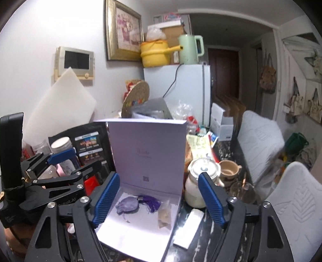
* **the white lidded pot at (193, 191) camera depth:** 316 millimeters
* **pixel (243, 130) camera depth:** 686 millimeters
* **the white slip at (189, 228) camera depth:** 271 millimeters
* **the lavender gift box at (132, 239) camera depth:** 256 millimeters
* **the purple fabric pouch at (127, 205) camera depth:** 338 millimeters
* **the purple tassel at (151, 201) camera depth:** 377 millimeters
